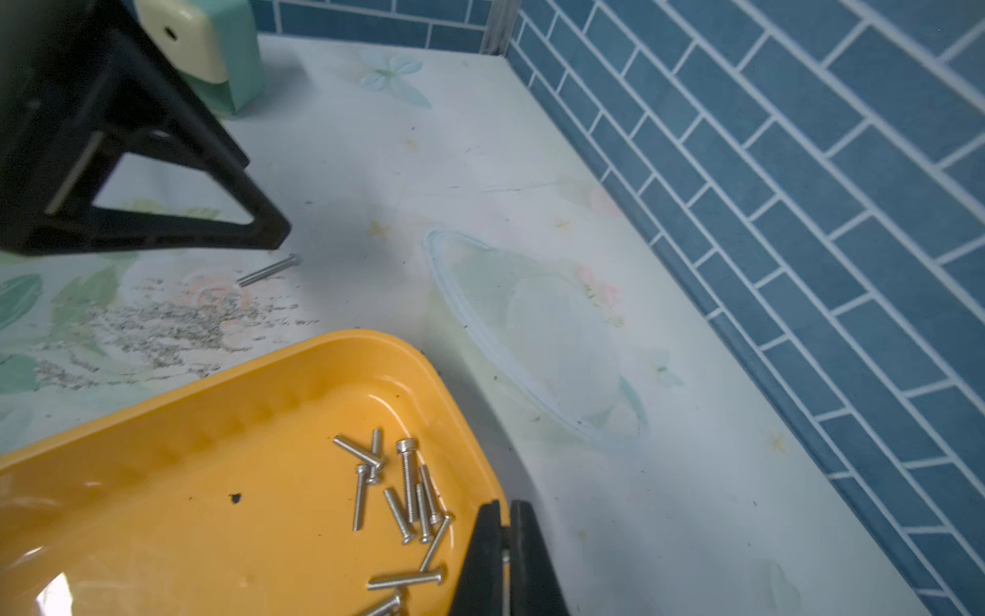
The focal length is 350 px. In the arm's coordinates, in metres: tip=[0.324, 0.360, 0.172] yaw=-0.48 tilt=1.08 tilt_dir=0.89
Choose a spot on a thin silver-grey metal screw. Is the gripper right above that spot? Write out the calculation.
Thin silver-grey metal screw: at (388, 493)
Spot straight below the gripper: (412, 540)
Gap right in the picture ~ -0.020 m
Gap up in the picture ~ 0.025 m
Picture right, in the arm's axes = (cos(yaw), sin(yaw)) = (cos(-0.48), sin(-0.48)) = (0.887, -0.462)
Picture up, in the arm's axes = (-sin(yaw), cos(yaw)) = (0.462, 0.887)
Move = gap right * picture right + gap up * picture up = -0.020 * (0.887, -0.462) + 0.025 * (0.462, 0.887) = (-0.006, 0.031) m
Goal = tip + move = (0.324, 0.360) + (-0.006, 0.031) = (0.318, 0.391) m
Distance to move = sqrt((-0.006)**2 + 0.031**2) = 0.032 m
Lined up (within 0.02 m)? 0.032 >= 0.02, so no
